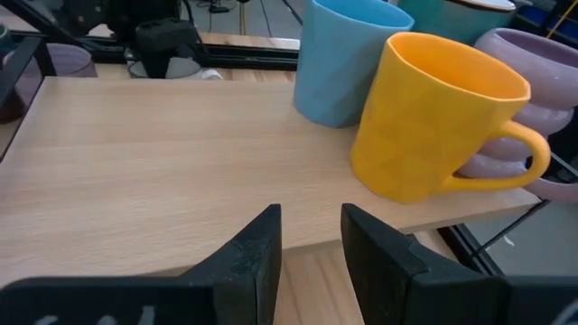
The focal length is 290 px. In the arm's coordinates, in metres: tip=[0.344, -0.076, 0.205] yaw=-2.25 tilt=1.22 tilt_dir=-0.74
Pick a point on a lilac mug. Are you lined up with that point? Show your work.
Lilac mug: at (540, 58)
Where the gripper would land if it went straight down: (280, 301)
Gap right in the picture ~ 0.151 m
Gap up in the picture ~ 0.120 m
Picture right, in the arm's axes = (cos(yaw), sin(yaw)) = (cos(-2.25), sin(-2.25)) = (-0.628, -0.778)
Picture up, in the arm's axes = (-sin(yaw), cos(yaw)) = (0.778, -0.628)
Move = gap right * picture right + gap up * picture up = 0.151 * (-0.628, -0.778) + 0.120 * (0.778, -0.628) = (-0.001, -0.193) m
Goal = tip + move = (0.344, -0.076) + (-0.001, -0.193) = (0.343, -0.269) m
Distance to move = sqrt((-0.001)**2 + (-0.193)**2) = 0.193 m
Lined up (within 0.02 m)? 0.193 >= 0.02, so no
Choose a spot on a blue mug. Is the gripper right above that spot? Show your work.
Blue mug: at (349, 26)
Where the gripper would land if it went straight down: (280, 301)
Gap right in the picture ~ 0.030 m
Gap up in the picture ~ 0.154 m
Picture right, in the arm's axes = (cos(yaw), sin(yaw)) = (cos(-2.25), sin(-2.25)) = (-0.628, -0.778)
Picture up, in the arm's axes = (-sin(yaw), cos(yaw)) = (0.778, -0.628)
Move = gap right * picture right + gap up * picture up = 0.030 * (-0.628, -0.778) + 0.154 * (0.778, -0.628) = (0.101, -0.120) m
Goal = tip + move = (0.344, -0.076) + (0.101, -0.120) = (0.445, -0.196) m
Distance to move = sqrt(0.101**2 + (-0.120)**2) = 0.157 m
Lined up (within 0.02 m)? 0.157 >= 0.02, so no
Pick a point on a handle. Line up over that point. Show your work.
Handle: at (512, 130)
Where the gripper would land if it went straight down: (280, 301)
Gap right in the picture ~ 0.117 m
Gap up in the picture ~ 0.067 m
Picture right, in the arm's axes = (cos(yaw), sin(yaw)) = (cos(-2.25), sin(-2.25)) = (-0.628, -0.778)
Picture up, in the arm's axes = (-sin(yaw), cos(yaw)) = (0.778, -0.628)
Move = gap right * picture right + gap up * picture up = 0.117 * (-0.628, -0.778) + 0.067 * (0.778, -0.628) = (-0.021, -0.133) m
Goal = tip + move = (0.344, -0.076) + (-0.021, -0.133) = (0.323, -0.209) m
Distance to move = sqrt((-0.021)**2 + (-0.133)**2) = 0.135 m
Lined up before the move (within 0.02 m)? 0.135 >= 0.02, so no
